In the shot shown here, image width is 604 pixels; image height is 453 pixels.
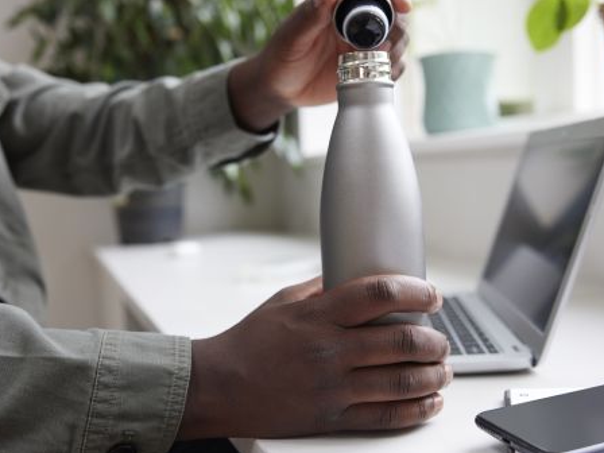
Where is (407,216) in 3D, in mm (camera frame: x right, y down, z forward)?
(63, -6, 403)

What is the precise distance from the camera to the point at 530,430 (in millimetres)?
371

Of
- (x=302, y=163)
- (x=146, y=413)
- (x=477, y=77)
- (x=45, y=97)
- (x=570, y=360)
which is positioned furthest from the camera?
(x=302, y=163)

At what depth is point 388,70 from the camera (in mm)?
416

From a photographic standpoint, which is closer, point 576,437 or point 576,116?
point 576,437

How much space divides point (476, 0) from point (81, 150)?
99cm

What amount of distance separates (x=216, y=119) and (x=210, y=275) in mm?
327

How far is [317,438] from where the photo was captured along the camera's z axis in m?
0.42

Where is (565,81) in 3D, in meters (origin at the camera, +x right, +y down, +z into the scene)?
(0.52, -0.29, 1.34)

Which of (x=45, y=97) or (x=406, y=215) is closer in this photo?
(x=406, y=215)

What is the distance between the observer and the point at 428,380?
41cm

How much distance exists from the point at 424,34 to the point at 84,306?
4.12 ft

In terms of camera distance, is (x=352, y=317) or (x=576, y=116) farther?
(x=576, y=116)

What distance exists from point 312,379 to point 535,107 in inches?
46.5

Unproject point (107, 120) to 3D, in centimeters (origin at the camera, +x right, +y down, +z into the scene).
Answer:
(-29, -16, 101)

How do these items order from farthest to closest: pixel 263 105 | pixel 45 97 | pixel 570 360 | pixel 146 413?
pixel 45 97 → pixel 263 105 → pixel 570 360 → pixel 146 413

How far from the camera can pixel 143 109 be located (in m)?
0.95

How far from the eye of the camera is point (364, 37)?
42 centimetres

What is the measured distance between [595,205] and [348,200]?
24 cm

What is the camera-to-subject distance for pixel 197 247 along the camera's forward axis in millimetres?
1529

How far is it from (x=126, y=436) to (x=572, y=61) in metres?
1.17

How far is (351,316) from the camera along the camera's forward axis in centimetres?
40

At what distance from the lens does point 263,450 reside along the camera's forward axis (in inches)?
16.1
